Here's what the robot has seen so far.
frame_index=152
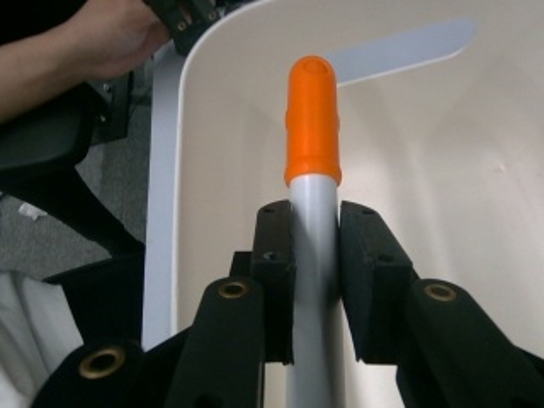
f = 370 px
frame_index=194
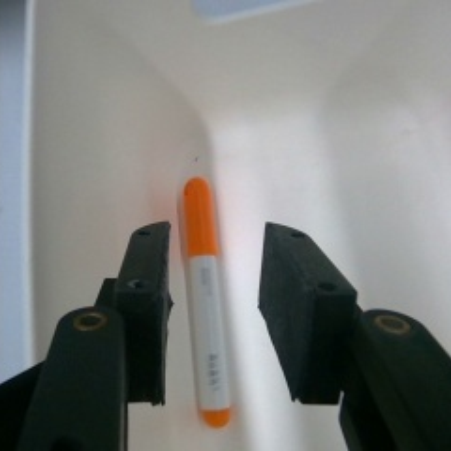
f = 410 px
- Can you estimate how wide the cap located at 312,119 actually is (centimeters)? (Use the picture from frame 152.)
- 1.7 cm
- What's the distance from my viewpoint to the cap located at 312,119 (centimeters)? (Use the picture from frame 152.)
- 11.5 cm
